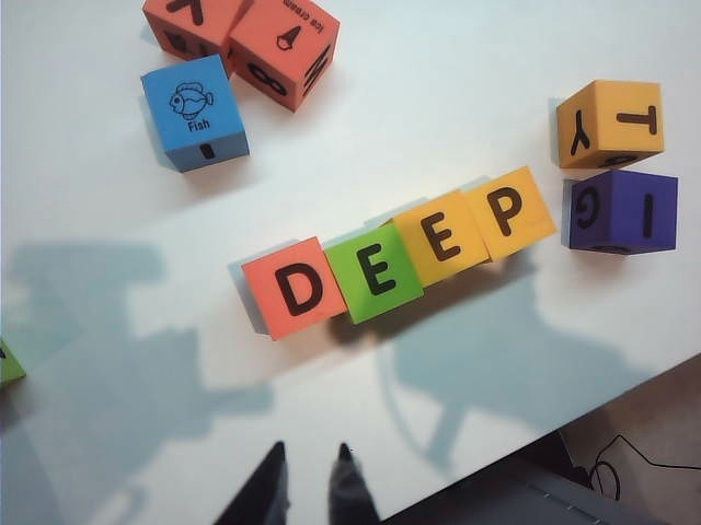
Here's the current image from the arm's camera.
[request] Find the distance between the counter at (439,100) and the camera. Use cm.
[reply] 38.1cm
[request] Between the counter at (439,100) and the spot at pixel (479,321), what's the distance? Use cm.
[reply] 17.1cm
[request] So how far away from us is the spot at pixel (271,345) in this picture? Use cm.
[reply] 34.9cm
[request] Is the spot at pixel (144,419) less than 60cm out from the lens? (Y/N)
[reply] Y
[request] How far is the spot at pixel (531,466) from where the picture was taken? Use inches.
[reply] 35.7in
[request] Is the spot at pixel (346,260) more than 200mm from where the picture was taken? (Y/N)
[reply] Y
